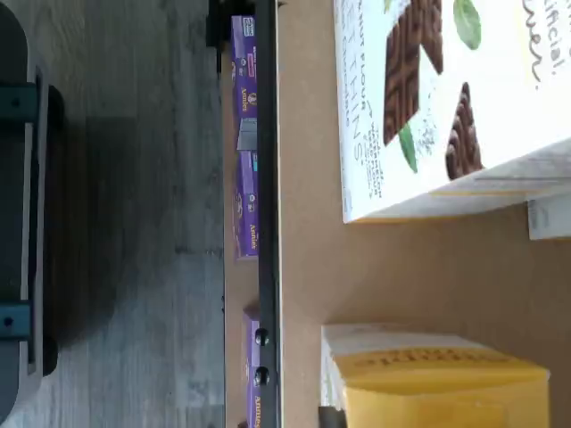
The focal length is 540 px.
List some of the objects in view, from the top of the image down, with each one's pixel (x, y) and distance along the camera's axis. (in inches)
1. purple box: [243, 32], 28.4 in
2. gray plastic cart: [28, 102], 23.3 in
3. white snack box: [447, 108], 5.5 in
4. purple box: [246, 209], 27.7 in
5. white snack box: [549, 217], 9.9 in
6. purple box: [253, 402], 26.9 in

